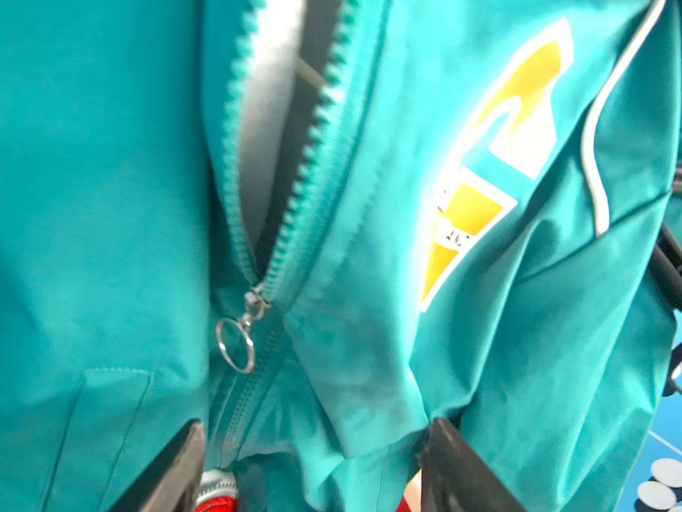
<question>What is the depth value of point 509,17?
A) 7 centimetres
B) 13 centimetres</question>
<answer>A</answer>
<question>What is the depth value of point 608,314?
A) 6 centimetres
B) 9 centimetres
C) 26 centimetres
D) 16 centimetres</question>
<answer>D</answer>
<question>What is the depth value of point 536,242?
A) 15 centimetres
B) 26 centimetres</question>
<answer>A</answer>
<question>What is the depth value of point 40,224?
A) 4 centimetres
B) 7 centimetres
C) 14 centimetres</question>
<answer>B</answer>
